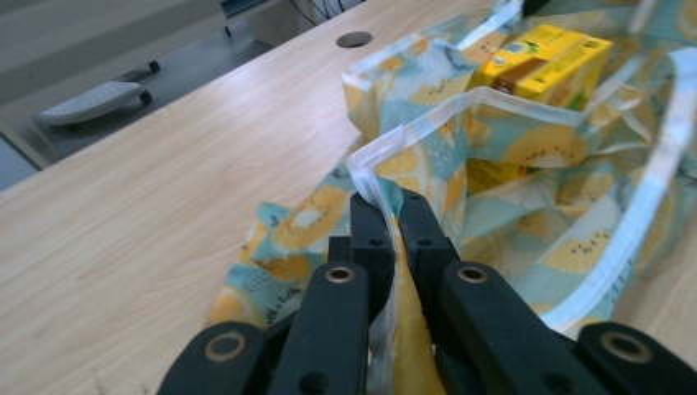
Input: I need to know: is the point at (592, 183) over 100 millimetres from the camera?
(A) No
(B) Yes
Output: B
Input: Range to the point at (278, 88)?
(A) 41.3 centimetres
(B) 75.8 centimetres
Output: A
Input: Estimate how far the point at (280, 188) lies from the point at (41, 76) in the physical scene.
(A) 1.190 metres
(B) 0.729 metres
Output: A
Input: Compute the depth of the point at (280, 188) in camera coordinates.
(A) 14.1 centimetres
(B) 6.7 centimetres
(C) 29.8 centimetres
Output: C
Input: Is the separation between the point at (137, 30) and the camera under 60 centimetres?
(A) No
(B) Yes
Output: A
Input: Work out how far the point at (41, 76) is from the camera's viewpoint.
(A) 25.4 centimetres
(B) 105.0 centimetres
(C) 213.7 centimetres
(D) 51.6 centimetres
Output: B
